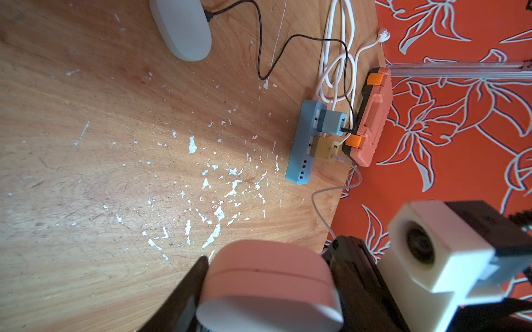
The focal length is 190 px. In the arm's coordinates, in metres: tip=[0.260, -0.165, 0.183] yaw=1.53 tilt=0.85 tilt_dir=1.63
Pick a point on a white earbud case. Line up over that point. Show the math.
White earbud case: at (268, 275)
Where the gripper would land: (150, 169)
Offset right in the picture ≈ -0.017 m (as if seen from straight overhead; perspective puts the point's pixel right of the landing spot)
Offset up in the picture ≈ 0.021 m (as if seen from straight overhead; perspective puts the point's pixel below the landing spot)
Picture right, in the arm's axes = (cos(yaw), sin(yaw)) = (cos(1.53), sin(1.53)) = (0.041, 0.999)
Picture up, in the arm's axes = (-sin(yaw), cos(yaw)) = (-0.999, 0.041)
Move = offset right × picture right + offset up × picture up = -0.017 × (0.041, 0.999) + 0.021 × (-0.999, 0.041) = (-0.022, -0.016) m
Goal = tip + move = (0.260, -0.165) + (-0.022, -0.016) = (0.238, -0.181) m
Distance to move = √((-0.022)² + (-0.016)²) = 0.027 m
Lined up before the move (within 0.02 m)? 0.027 ≥ 0.02, so no
